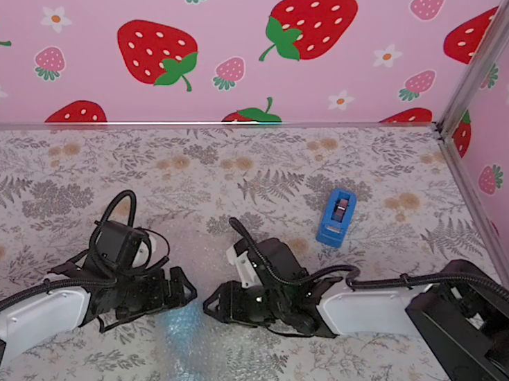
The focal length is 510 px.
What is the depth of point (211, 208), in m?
1.088
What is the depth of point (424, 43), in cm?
110.1
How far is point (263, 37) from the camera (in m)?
1.092
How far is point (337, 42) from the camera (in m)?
1.104
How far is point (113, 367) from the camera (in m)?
0.876
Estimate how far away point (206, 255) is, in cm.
99.4
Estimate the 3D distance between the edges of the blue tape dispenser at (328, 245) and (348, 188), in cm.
12.8
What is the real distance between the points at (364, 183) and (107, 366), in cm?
67.4
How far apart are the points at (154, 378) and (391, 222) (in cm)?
58.3
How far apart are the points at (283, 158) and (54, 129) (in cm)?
55.9
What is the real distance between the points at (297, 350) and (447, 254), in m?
0.384
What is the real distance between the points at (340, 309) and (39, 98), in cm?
85.1
